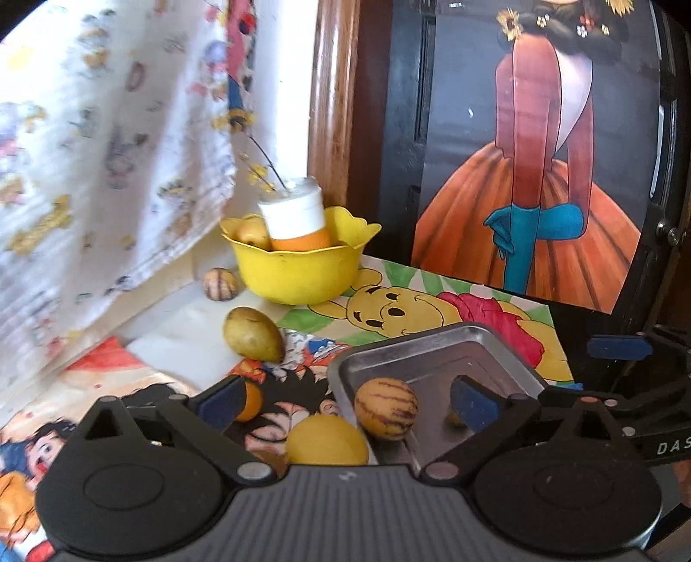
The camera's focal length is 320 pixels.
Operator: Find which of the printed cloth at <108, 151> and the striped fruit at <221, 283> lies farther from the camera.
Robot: the striped fruit
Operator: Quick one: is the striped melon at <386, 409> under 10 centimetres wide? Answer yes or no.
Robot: yes
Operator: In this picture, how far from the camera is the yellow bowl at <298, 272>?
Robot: 37.6 centimetres
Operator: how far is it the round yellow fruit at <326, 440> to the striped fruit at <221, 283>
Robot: 29.8 centimetres
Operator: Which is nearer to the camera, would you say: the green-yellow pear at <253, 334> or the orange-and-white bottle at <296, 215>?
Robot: the green-yellow pear
